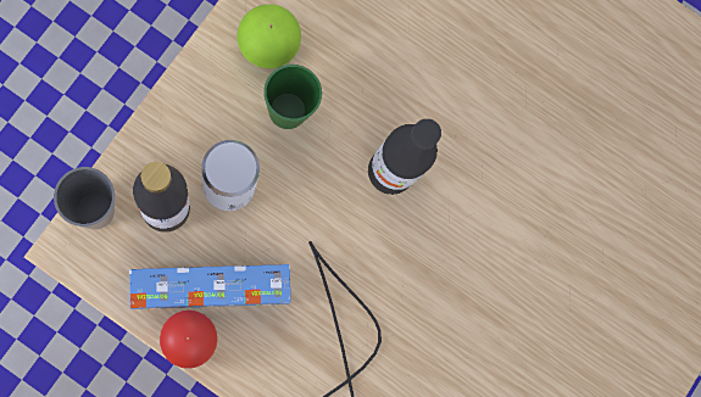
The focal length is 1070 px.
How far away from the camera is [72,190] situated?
1240mm

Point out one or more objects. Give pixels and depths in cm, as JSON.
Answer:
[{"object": "cup", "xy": [291, 95], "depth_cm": 134.5}, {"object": "bottle", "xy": [405, 156], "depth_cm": 118.1}, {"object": "can", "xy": [229, 174], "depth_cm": 120.0}]

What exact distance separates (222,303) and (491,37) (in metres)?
0.492

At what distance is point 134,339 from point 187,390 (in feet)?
0.423

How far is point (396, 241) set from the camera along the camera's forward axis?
4.388 ft

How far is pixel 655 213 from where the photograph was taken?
138.5 centimetres

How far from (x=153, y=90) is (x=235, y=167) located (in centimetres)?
19.9

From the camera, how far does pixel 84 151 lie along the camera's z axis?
1.914m

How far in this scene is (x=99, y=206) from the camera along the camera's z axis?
4.243 feet

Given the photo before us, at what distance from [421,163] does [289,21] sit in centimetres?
25.6

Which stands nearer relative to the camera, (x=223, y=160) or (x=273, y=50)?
(x=223, y=160)

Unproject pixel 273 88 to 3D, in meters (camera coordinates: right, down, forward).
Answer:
(-0.094, -0.135, 1.299)

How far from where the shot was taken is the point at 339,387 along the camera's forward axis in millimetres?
1297

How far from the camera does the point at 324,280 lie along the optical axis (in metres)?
1.315

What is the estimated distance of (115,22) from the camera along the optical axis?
195.7 centimetres

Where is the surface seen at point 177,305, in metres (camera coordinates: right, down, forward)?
(-0.204, 0.126, 1.255)
